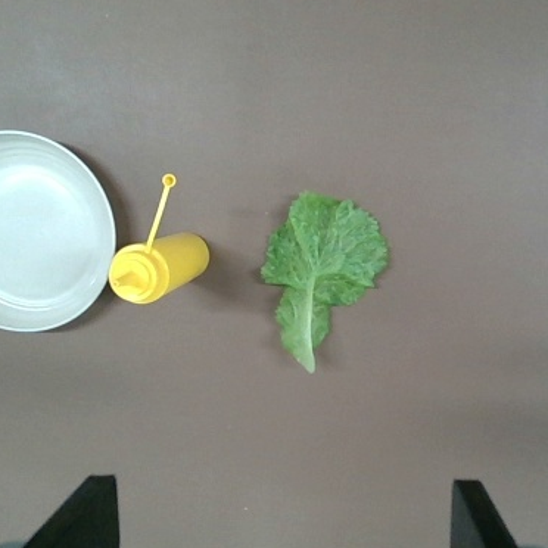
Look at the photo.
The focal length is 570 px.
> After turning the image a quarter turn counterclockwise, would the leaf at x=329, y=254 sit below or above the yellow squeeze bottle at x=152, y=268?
Above.
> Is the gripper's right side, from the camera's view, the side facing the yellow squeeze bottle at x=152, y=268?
No.
